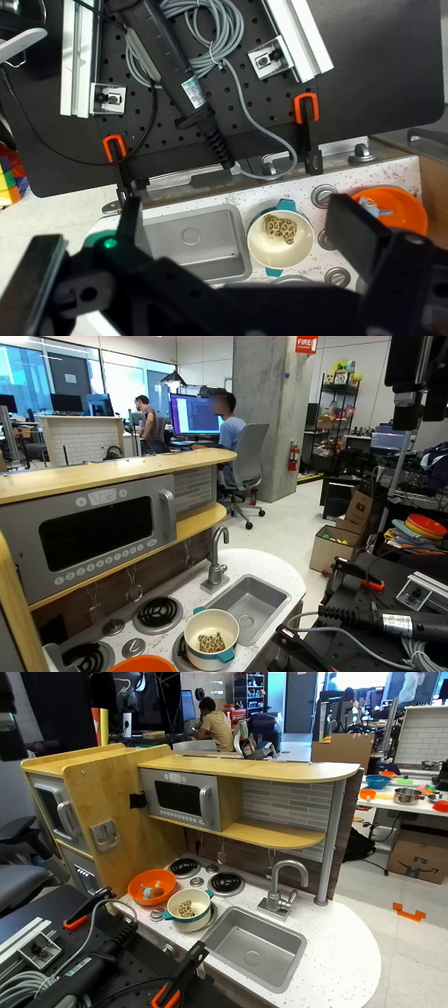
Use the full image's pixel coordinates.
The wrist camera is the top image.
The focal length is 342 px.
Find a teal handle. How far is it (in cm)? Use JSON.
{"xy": [285, 205], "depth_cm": 62.4}
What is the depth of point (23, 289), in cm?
8.6
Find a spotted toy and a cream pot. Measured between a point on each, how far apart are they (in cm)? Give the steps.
Spotted toy: at (280, 228), depth ≈ 65.1 cm
Cream pot: at (276, 255), depth ≈ 66.3 cm
Difference across the image ≈ 5.5 cm
Depth difference = 66.3 − 65.1 = 1.2 cm
Distance = √(difference across the image² + depth difference²) = √(5.5² + 1.2²) = 5.6 cm
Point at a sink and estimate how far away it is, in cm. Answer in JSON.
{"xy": [211, 223], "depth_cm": 81.7}
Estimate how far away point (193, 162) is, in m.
0.53
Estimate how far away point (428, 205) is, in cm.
65.1
